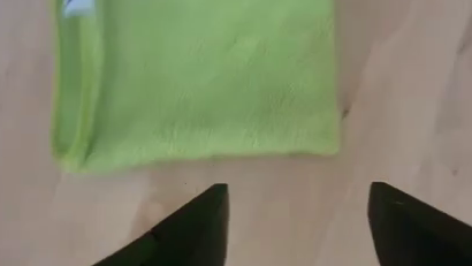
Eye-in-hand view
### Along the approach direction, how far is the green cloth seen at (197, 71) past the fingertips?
Around 10.5 cm

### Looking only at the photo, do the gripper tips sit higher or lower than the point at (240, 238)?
Higher

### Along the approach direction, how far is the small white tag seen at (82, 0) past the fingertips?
Around 11.2 cm

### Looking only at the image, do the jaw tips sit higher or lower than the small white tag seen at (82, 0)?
Lower

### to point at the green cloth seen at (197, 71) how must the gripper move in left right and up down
Left 4.6 cm, then up 2.0 cm

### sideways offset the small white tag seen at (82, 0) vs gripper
Left 10.7 cm

